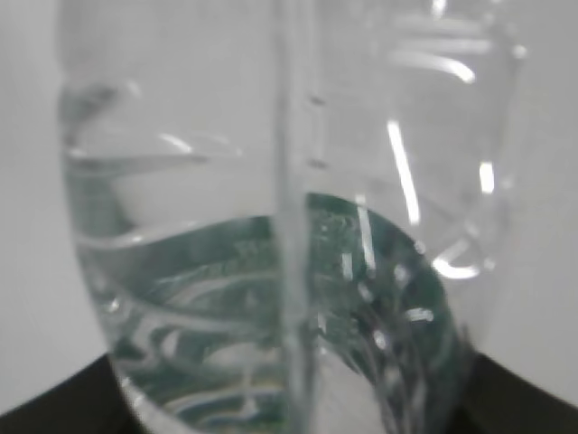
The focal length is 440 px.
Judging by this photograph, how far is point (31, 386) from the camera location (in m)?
0.273

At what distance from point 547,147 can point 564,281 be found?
0.281 feet

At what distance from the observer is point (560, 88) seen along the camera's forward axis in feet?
0.948

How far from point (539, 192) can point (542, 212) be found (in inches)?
0.51

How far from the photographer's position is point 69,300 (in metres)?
0.316

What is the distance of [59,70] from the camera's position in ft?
1.038

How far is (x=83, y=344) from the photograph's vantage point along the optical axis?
1.089ft

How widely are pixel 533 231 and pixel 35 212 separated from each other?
1.045ft

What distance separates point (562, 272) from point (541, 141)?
85 mm

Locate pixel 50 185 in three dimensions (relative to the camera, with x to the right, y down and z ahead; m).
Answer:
(-0.161, -0.010, 0.299)

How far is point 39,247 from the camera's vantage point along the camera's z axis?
28.6 cm

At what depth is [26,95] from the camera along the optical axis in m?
0.280

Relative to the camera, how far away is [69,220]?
1.042ft

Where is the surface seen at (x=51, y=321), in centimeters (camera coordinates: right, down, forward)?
(-15.8, 8.0, 29.6)

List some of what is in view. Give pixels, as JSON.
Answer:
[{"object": "bottle", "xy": [281, 218]}]
